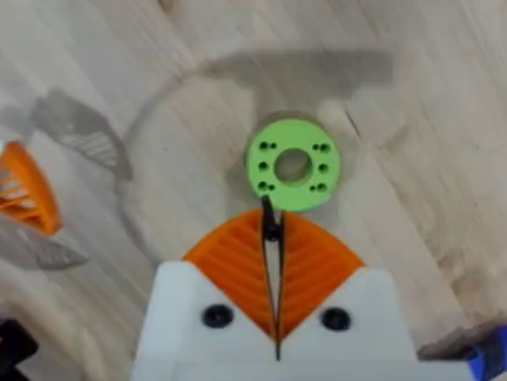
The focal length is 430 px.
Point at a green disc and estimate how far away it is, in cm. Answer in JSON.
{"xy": [292, 166], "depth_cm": 42.6}
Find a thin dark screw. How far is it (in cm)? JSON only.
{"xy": [269, 227], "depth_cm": 18.6}
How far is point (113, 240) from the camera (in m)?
0.44
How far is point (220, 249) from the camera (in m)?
0.17
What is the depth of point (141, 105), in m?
0.40
